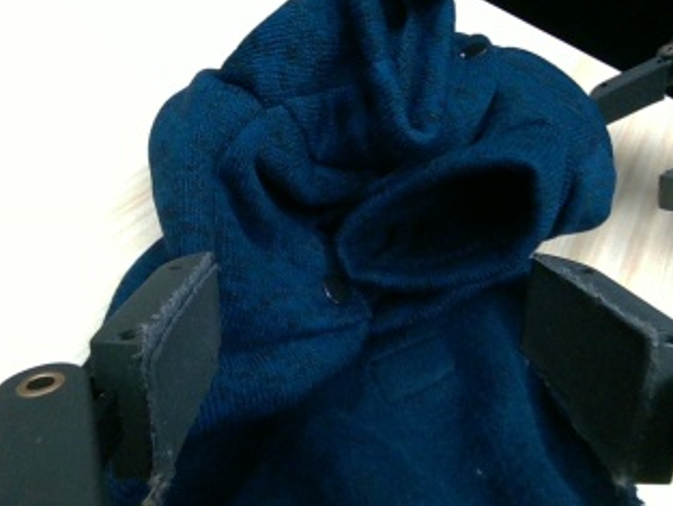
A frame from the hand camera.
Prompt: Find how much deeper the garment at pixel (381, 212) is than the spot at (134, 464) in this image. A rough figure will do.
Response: Relative to the camera, the garment at pixel (381, 212) is deeper than the spot at (134, 464) by 9 cm.

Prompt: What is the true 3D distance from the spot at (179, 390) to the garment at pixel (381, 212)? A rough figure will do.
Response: The segment joining the spot at (179, 390) and the garment at pixel (381, 212) has a length of 10 cm.

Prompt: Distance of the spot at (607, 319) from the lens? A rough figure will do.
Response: In camera coordinates, the spot at (607, 319) has a depth of 8 cm.

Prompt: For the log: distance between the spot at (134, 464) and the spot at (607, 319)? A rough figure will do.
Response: Straight-line distance, the spot at (134, 464) to the spot at (607, 319): 8 cm.

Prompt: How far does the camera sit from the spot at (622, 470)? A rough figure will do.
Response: The spot at (622, 470) lies at roughly 7 cm from the camera.

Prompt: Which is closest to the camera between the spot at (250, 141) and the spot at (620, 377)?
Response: In the comparison between the spot at (250, 141) and the spot at (620, 377), the closer to the camera is the spot at (620, 377).

